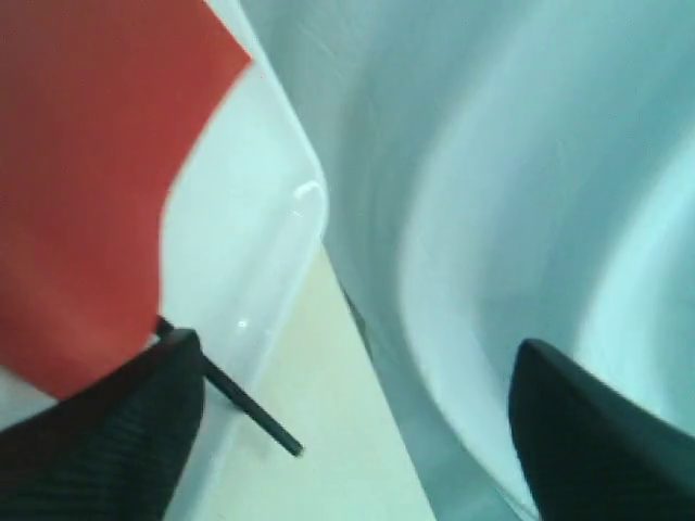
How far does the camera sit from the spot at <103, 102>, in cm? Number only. 17
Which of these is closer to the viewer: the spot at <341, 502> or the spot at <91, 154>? spot at <91, 154>
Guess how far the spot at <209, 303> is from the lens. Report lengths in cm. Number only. 22
